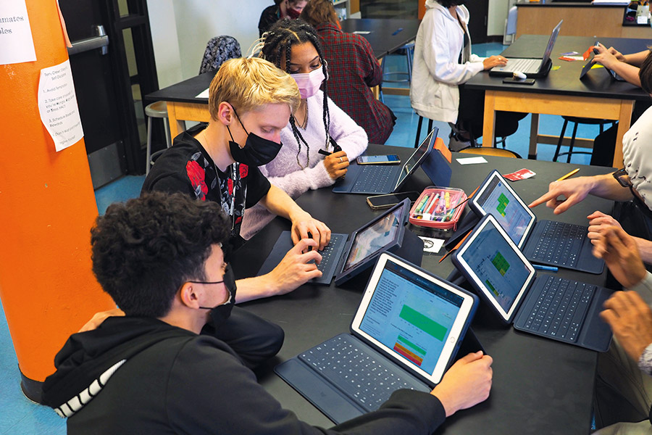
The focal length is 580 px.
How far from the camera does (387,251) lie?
1518 millimetres

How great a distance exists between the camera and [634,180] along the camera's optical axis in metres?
2.06

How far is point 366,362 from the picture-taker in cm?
136

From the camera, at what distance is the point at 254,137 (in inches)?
73.6

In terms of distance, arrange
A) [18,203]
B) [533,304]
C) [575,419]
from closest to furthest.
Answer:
1. [575,419]
2. [533,304]
3. [18,203]

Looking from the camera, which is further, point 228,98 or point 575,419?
point 228,98

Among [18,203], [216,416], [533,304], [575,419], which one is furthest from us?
[18,203]

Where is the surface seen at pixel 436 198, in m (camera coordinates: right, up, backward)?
(0.41, 0.07, -2.12)

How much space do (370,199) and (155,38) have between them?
10.6 feet

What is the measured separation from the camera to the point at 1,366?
8.63ft

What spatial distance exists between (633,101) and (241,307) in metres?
2.71

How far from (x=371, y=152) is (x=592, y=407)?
1.77 meters

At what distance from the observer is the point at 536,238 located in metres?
1.93

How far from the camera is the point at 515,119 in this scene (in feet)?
12.9

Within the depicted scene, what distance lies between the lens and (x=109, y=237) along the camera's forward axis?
100 cm

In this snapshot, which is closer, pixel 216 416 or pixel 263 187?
pixel 216 416

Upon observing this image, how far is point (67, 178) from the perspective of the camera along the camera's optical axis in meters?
2.16

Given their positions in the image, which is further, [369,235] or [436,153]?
[436,153]

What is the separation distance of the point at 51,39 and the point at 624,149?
2.09 meters

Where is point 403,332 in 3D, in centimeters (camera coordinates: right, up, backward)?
(18, -27, -136)

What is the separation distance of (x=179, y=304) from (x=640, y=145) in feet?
5.57

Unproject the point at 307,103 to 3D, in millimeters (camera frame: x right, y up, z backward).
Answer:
(-83, 512, -2594)

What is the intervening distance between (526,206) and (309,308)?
93cm
